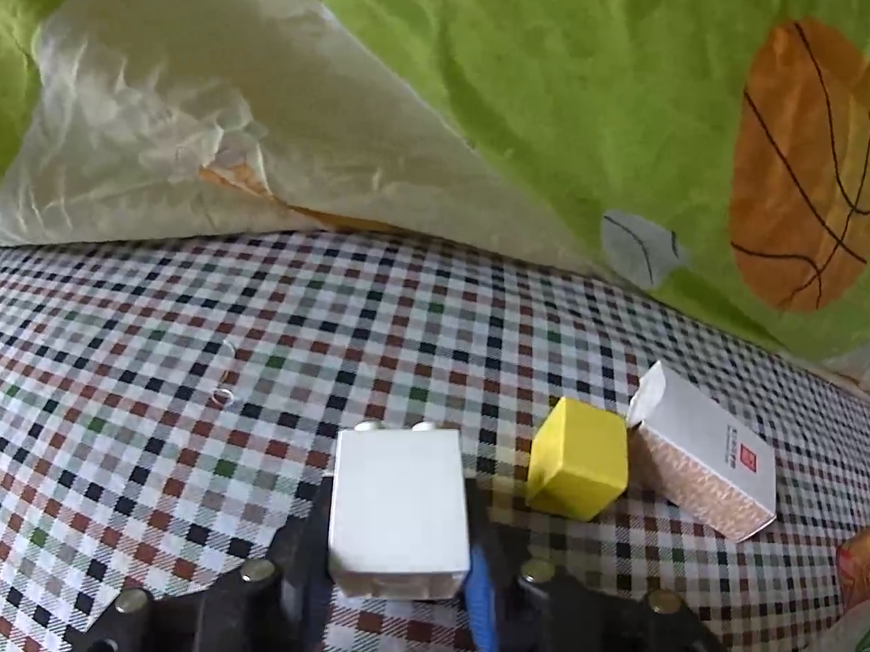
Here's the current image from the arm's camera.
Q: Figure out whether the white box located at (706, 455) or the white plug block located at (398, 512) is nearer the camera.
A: The closer one is the white plug block.
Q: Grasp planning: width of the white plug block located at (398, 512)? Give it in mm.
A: Looks like 31 mm.
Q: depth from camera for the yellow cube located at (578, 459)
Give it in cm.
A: 11.8 cm or so.
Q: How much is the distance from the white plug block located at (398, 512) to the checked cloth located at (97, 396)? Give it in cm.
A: Just about 12.6 cm.
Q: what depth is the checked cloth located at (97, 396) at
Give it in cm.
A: About 13.6 cm from the camera.
